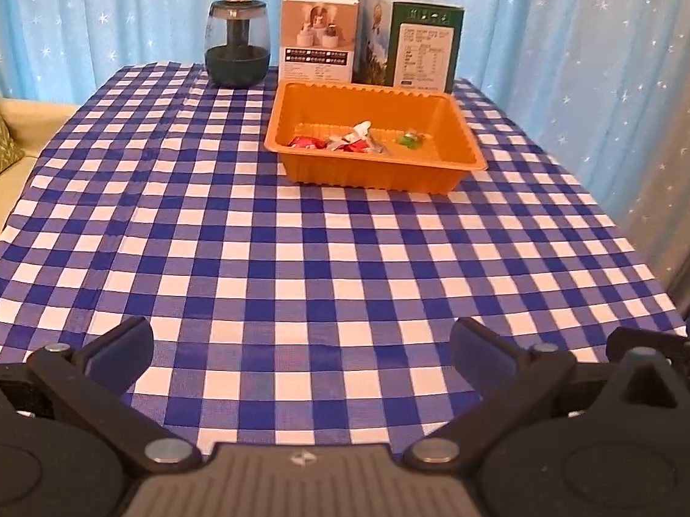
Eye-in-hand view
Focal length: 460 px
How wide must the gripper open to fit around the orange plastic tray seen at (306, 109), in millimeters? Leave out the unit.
272
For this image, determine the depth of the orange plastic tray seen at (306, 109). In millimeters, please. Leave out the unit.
693
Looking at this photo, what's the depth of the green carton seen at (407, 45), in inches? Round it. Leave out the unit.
27
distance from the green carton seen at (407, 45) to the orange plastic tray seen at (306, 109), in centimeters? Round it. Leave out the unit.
20
